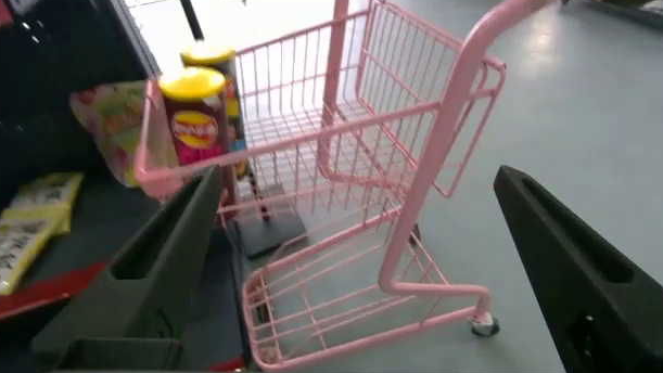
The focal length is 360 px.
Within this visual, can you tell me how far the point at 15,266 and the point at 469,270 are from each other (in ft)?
3.668

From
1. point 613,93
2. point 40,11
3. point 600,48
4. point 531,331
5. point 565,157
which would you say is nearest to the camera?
point 40,11

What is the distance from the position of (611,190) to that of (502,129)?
0.486 meters

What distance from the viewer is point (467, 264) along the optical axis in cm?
115.4

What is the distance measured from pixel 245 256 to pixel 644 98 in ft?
6.484

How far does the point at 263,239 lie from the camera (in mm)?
1229

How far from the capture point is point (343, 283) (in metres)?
1.102

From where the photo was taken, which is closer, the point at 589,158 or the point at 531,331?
the point at 531,331

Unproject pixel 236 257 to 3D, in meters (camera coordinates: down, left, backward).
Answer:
(0.219, 0.294, -1.085)

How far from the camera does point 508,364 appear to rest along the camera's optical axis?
92.8 centimetres

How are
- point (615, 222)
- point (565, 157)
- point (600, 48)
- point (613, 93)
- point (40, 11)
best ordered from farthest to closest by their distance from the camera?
point (600, 48)
point (613, 93)
point (565, 157)
point (615, 222)
point (40, 11)

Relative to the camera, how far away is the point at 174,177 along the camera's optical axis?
1.340ft

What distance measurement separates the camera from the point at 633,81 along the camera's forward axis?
5.980 feet

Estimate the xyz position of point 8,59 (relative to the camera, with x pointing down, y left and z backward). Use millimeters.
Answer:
(-228, 578, -631)

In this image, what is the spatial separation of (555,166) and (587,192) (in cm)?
16.0

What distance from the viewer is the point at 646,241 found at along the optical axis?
117.7cm

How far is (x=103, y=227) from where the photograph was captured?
66.4 centimetres

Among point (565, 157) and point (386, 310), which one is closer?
point (386, 310)

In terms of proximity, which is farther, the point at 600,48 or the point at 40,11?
the point at 600,48

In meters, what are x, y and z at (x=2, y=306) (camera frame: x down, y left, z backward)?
(0.198, 0.542, -0.579)

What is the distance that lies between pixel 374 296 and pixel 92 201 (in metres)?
0.768

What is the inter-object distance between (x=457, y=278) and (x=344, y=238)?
38.1 centimetres

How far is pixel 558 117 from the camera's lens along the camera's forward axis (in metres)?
1.665
